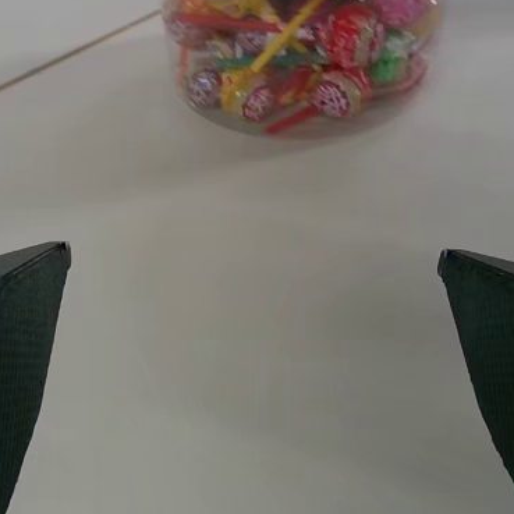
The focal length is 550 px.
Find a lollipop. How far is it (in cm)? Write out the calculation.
Location: (353, 34)
Opposite edges: (331, 59), (375, 15)
Size in the image = sqrt((375 - 331)^2 + (59 - 15)^2) = 62 px
Actual size: about 2.3 cm
Depth = focal length * actual size / size in the image = 550 * 2.3 / 62 = 20.4 cm
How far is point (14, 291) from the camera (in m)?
0.074
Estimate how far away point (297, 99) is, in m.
0.238
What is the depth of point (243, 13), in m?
0.221
